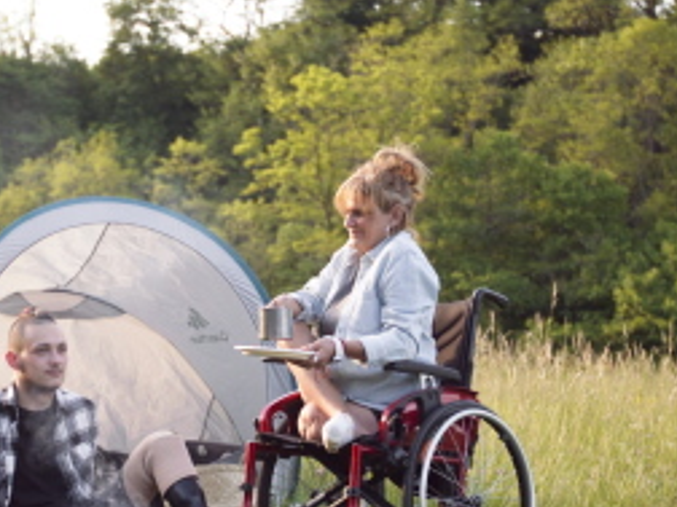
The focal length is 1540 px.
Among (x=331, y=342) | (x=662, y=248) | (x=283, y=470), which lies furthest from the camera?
(x=662, y=248)

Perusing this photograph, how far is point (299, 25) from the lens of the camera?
33.9 metres

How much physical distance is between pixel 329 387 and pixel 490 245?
82.5 ft

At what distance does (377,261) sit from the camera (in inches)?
184

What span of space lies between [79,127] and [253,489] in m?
35.0

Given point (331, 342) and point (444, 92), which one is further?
point (444, 92)

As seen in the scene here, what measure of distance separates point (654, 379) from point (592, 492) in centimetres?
240

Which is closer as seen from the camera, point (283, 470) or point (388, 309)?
point (388, 309)

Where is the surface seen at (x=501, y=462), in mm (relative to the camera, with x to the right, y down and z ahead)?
(713, 923, 6823)

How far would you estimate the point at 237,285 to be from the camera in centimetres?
591

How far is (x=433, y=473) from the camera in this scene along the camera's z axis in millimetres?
4691

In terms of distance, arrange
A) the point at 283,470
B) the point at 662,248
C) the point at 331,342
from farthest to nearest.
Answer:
the point at 662,248 > the point at 283,470 > the point at 331,342

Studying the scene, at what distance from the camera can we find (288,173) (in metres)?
30.2

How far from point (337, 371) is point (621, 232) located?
24356mm

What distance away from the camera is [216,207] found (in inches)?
1293

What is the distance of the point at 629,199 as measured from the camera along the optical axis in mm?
29973

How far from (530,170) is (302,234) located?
14.9ft

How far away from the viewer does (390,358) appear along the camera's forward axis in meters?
4.52

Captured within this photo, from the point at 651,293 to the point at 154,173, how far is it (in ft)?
42.9

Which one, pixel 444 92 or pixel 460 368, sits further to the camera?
pixel 444 92

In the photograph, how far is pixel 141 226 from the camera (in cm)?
588

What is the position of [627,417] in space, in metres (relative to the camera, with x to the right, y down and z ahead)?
(1.43, 0.81, 7.73)

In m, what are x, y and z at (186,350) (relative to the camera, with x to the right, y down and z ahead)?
(-0.60, 0.38, 6.05)
